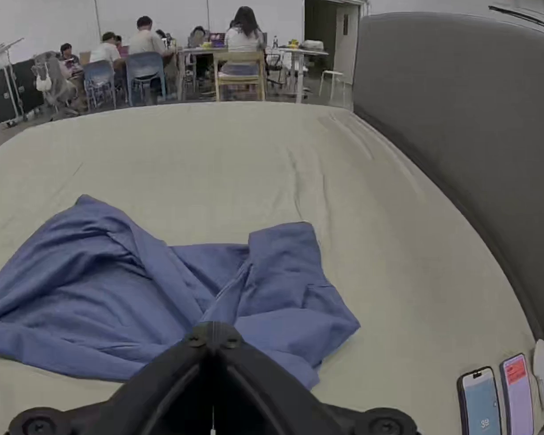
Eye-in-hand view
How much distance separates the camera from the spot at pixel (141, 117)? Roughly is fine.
96 centimeters from the camera.

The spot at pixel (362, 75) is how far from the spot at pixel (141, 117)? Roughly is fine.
Looks like 105 centimeters.

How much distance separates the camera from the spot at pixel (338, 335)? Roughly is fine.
Depth: 27 centimeters.

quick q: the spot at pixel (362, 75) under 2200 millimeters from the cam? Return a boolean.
true

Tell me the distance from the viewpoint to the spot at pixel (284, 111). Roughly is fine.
Close to 108 centimeters.

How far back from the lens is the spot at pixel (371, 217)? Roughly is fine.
Its depth is about 51 centimeters.

